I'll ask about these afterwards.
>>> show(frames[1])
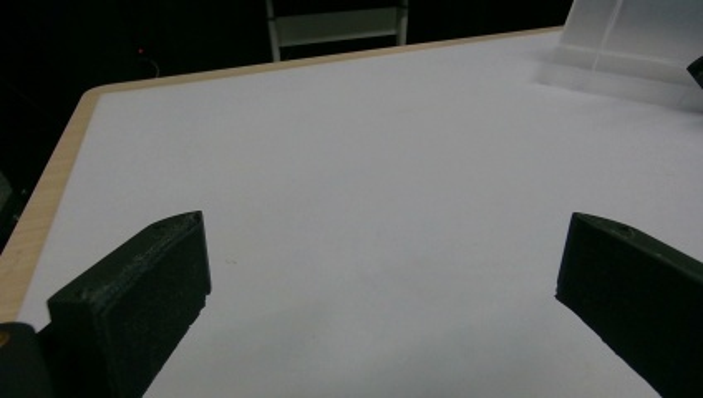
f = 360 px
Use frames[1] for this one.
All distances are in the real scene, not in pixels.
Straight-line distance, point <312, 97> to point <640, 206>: 286 mm.
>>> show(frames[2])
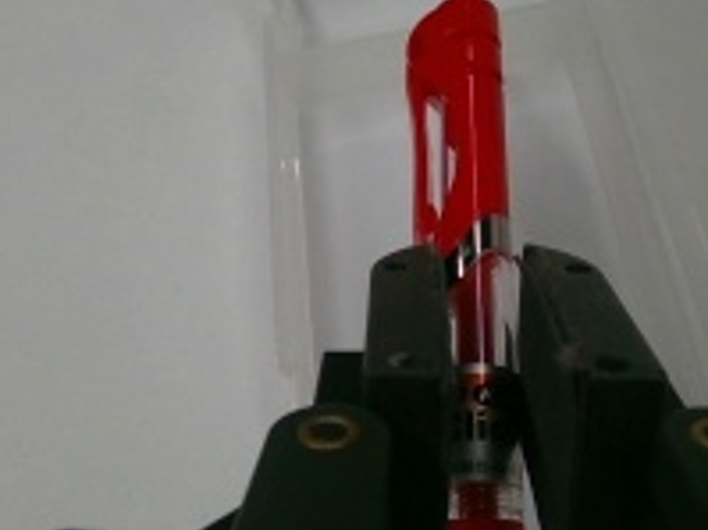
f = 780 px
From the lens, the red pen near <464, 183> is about 97 mm away.
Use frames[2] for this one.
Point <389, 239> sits 171 mm from the camera.
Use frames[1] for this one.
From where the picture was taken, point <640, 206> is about 223 mm away.
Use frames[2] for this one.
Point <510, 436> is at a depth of 86 mm.
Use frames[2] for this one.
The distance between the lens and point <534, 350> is 84 mm.
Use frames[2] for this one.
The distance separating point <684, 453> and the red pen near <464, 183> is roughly 45 mm.
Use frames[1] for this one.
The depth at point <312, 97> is 369 mm.
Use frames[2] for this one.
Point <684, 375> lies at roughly 144 mm from the camera.
